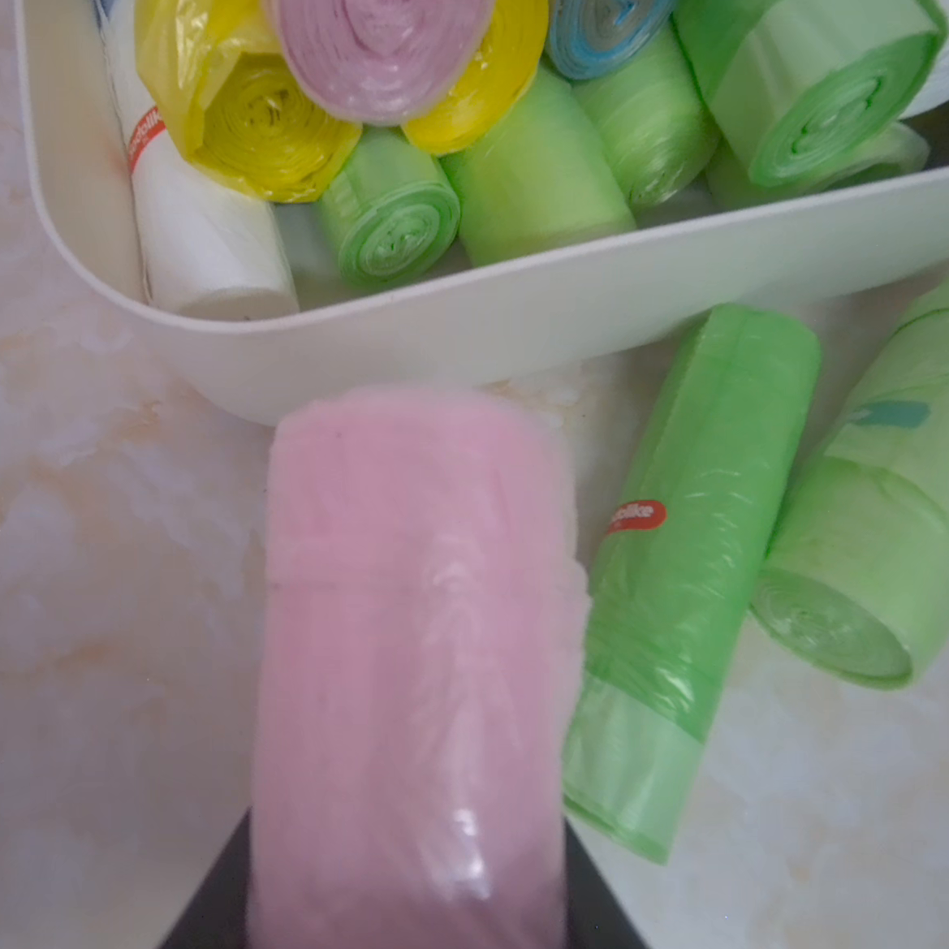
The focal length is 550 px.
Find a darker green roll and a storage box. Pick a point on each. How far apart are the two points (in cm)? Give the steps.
Darker green roll: at (696, 538), depth ≈ 14.6 cm
Storage box: at (568, 284), depth ≈ 13.5 cm
Offset across the image ≈ 7.1 cm
Depth offset = 14.6 − 13.5 = 1.1 cm
Straight-line distance = √(offset across the image² + depth offset²) = √(7.1² + 1.1²) = 7.2 cm
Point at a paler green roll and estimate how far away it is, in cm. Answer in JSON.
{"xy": [920, 468], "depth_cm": 14.5}
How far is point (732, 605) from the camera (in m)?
0.145
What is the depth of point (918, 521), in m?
0.141
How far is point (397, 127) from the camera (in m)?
0.167
